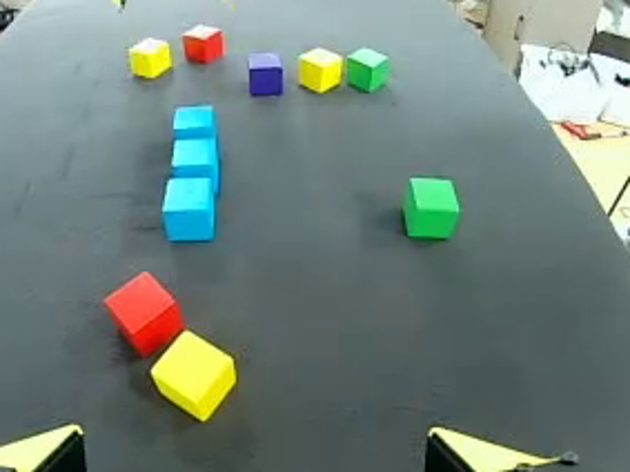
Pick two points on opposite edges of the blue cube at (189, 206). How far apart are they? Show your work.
True size ≈ 4.2 cm
Opposite edges: (189, 179), (189, 241)
Size in pixels = 241 - 179 = 62 px
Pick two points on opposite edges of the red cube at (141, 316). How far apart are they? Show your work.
True size ≈ 3.4 cm
Opposite edges: (121, 331), (170, 297)
Size in pixels = √((170 - 121)² + (331 - 297)²) = 60 px
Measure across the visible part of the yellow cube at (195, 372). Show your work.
True size ≈ 3.7 cm
Opposite edges: (173, 402), (215, 345)
Size in pixels = √((215 - 173)² + (402 - 345)²) = 71 px
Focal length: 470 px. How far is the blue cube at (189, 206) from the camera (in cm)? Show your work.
Depth = focal length · true size / size in pixels = 470 · 4.2 / 62 = 31.8 cm
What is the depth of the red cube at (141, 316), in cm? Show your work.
Depth = focal length · true size / size in pixels = 470 · 3.4 / 60 = 26.6 cm
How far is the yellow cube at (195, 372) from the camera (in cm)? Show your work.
Depth = focal length · true size / size in pixels = 470 · 3.7 / 71 = 24.5 cm
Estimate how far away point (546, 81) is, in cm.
159.0
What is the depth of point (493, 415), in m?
0.234
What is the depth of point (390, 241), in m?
0.314
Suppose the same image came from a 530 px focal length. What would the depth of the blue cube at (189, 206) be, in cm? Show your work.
Depth = focal length · true size / size in pixels = 530 · 4.2 / 62 = 35.9 cm
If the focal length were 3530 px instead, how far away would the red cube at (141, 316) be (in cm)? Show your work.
Depth = focal length · true size / size in pixels = 3530 · 3.4 / 60 = 200.0 cm
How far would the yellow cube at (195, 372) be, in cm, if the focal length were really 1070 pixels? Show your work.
Depth = focal length · true size / size in pixels = 1070 · 3.7 / 71 = 55.8 cm
